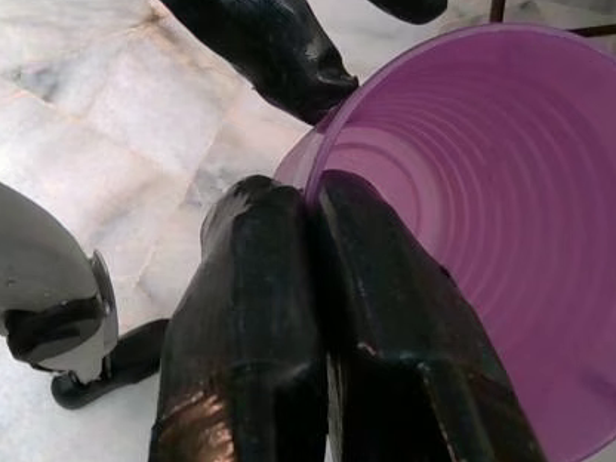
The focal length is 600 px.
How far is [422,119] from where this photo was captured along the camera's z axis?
14.9 cm

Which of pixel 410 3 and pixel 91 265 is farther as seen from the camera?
pixel 91 265

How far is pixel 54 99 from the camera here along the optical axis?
0.969 m

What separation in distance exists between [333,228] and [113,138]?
94.4 cm

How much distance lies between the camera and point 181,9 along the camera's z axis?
13.2cm

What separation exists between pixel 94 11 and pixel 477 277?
1.076 m

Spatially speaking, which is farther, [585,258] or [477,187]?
[477,187]

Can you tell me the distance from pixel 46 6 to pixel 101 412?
0.733 meters

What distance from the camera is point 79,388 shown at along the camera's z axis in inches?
30.37

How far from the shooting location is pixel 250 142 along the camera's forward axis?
966 mm

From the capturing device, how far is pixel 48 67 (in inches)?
39.04

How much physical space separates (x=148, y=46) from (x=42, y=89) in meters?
0.200

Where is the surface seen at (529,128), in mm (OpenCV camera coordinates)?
(49, -23, 132)

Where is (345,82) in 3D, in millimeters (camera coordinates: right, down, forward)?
(9, -34, 133)

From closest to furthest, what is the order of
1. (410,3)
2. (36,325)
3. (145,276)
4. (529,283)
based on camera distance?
(529,283), (410,3), (36,325), (145,276)

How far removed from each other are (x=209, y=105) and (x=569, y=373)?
92.9 centimetres

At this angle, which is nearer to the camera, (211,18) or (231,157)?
(211,18)

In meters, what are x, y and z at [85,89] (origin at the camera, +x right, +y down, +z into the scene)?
(-0.383, -0.243, 0.982)

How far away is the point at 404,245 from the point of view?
72 millimetres

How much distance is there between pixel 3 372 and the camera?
2.613ft

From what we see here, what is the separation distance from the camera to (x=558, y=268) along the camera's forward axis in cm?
13.4

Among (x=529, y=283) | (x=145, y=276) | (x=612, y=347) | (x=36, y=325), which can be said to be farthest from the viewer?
(x=145, y=276)

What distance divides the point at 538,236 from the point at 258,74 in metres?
0.074
